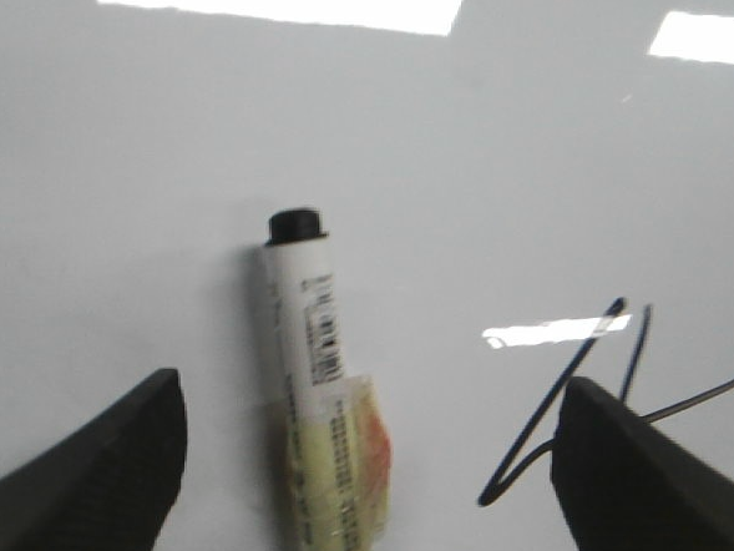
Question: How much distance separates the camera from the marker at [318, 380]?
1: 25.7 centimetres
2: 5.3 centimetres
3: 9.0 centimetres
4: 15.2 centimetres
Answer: 4

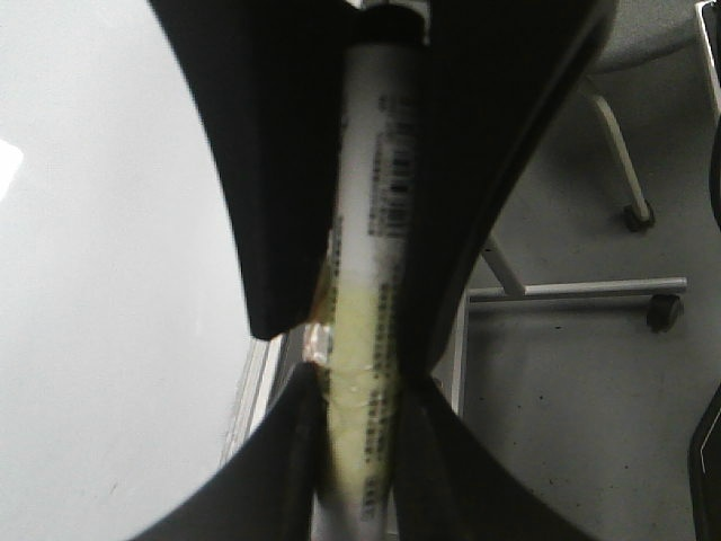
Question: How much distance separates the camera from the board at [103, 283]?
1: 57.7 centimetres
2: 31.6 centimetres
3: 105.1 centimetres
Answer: 2

